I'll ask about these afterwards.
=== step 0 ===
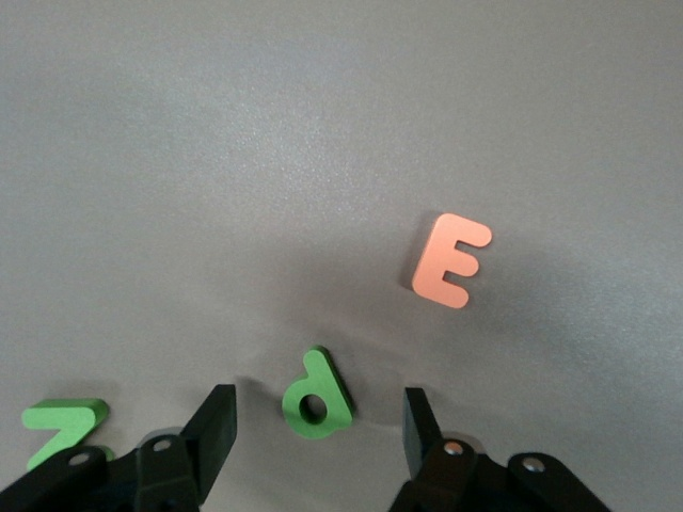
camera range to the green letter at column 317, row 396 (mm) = 163
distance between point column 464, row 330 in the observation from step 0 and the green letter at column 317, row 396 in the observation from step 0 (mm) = 63
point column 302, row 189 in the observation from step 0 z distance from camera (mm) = 157
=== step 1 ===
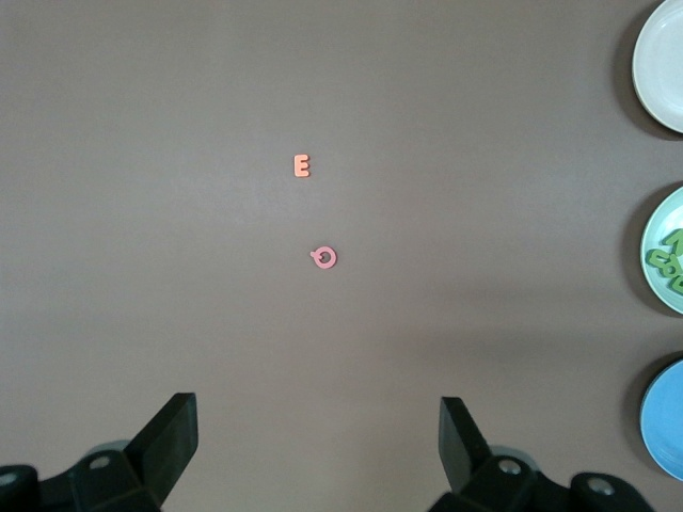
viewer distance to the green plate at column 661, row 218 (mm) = 577
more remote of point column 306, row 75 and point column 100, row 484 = point column 306, row 75
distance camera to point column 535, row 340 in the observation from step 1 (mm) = 613
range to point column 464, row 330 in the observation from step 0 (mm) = 156
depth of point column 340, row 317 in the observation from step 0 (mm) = 160
